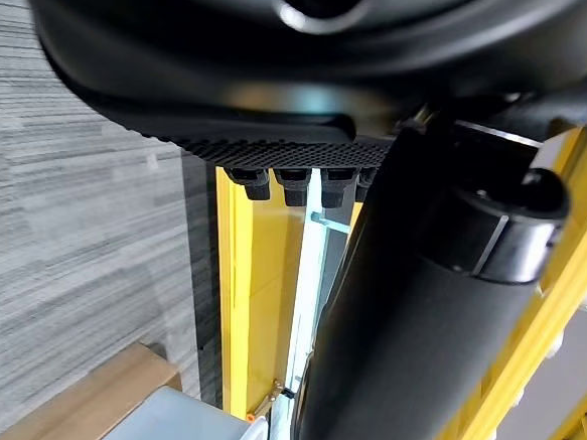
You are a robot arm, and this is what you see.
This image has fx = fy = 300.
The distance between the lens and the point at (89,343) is 88.5cm.
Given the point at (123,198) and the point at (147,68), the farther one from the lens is the point at (123,198).
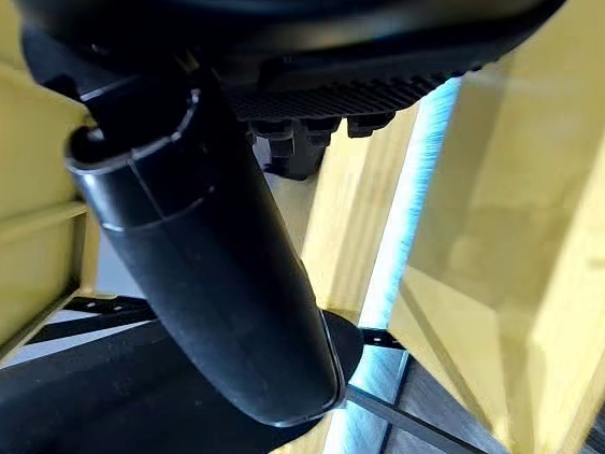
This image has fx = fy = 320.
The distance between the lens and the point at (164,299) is 6.8cm.
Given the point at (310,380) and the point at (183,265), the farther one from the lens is the point at (310,380).
